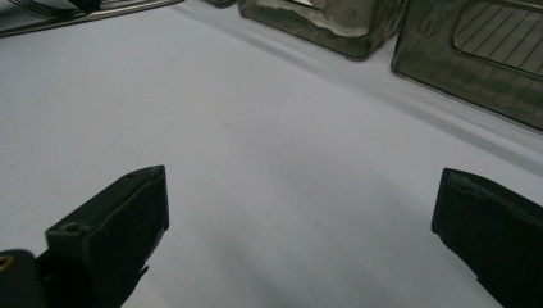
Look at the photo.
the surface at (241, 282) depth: 125 mm
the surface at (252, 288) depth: 123 mm
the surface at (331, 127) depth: 178 mm
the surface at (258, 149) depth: 173 mm
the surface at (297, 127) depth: 181 mm
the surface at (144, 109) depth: 210 mm
